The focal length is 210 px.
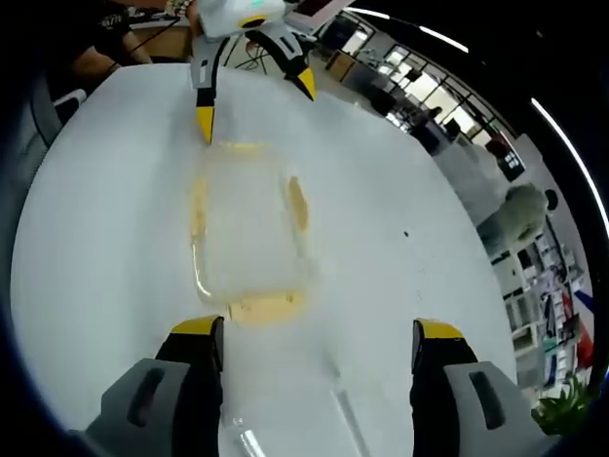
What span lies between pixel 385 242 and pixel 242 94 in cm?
37.9

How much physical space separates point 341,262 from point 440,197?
521mm

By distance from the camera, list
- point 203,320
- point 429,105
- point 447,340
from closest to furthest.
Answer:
point 447,340 < point 203,320 < point 429,105

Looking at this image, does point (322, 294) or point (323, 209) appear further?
point (323, 209)

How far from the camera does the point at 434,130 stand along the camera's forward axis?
3.469m

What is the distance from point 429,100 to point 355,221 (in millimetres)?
5860

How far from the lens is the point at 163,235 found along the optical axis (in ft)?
0.500

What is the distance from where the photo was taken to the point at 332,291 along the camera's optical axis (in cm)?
20.1

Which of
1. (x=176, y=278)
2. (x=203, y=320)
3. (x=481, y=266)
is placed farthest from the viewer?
(x=481, y=266)

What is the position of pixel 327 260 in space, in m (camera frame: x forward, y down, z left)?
(0.219, 0.035, -0.025)

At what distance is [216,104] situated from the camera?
281 mm

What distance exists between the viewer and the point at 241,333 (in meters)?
0.144

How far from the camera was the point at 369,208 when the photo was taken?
30.7 centimetres

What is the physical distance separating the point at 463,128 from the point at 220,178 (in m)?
6.020

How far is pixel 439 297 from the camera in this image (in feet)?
0.922

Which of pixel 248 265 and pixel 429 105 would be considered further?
pixel 429 105

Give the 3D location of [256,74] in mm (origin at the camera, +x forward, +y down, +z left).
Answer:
(426, -408, 131)

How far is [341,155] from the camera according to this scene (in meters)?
0.357

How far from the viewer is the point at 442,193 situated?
581 millimetres

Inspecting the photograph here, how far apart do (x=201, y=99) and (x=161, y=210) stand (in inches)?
4.96

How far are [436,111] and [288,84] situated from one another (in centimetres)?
546.8

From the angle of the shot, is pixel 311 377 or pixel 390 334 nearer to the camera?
pixel 311 377

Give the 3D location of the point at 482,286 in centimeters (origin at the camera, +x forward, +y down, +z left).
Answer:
(41.2, 16.9, -51.2)
